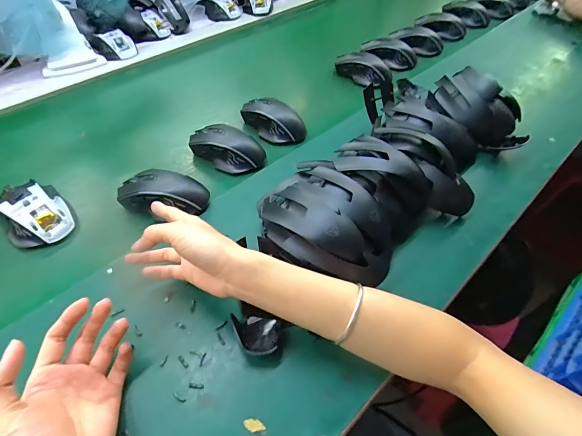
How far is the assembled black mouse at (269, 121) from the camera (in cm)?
58.2
